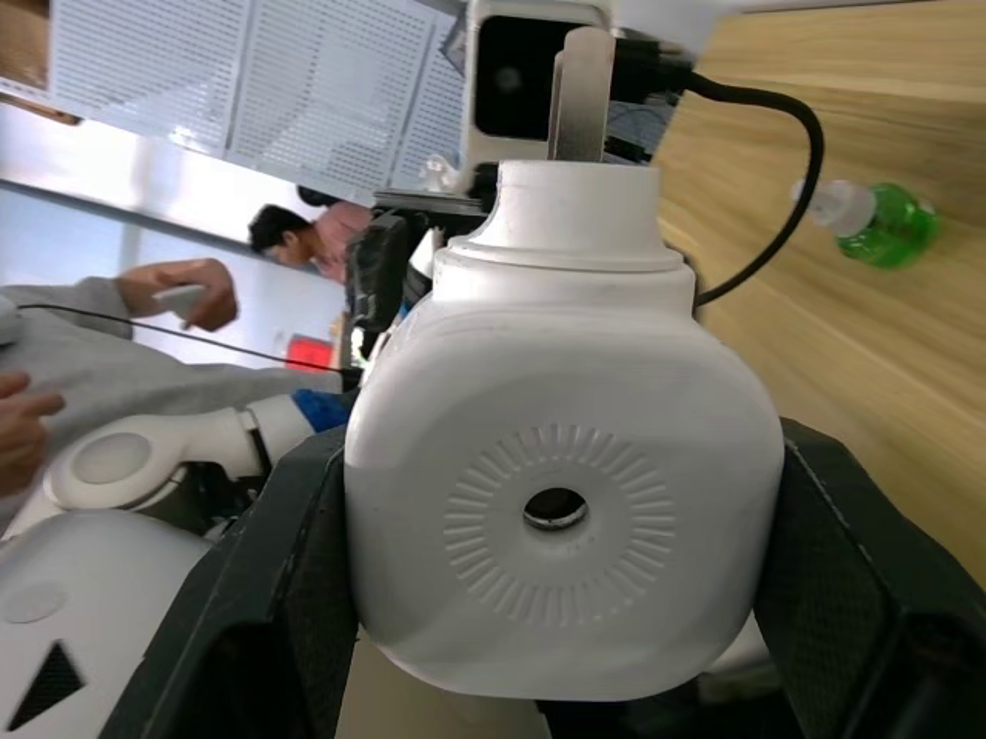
### How wide is the bottle at (882, 224) where the fingers would close on it in m? Tell me briefly.
The width across the bottle at (882, 224) works out to 0.043 m.

### What's the minimum gripper opening that fits around the white cap at (843, 207) in m? Tell me briefly.
The white cap at (843, 207) has a width of 0.033 m.

### How far does the camera sit from the white cap at (843, 207) in m? Tell me briefly.
In this image, the depth of the white cap at (843, 207) is roughly 0.324 m.

### How far does the camera sit from the bottle at (882, 224) in m? Tell me briefly.
The estimated depth of the bottle at (882, 224) from the camera is 0.328 m.

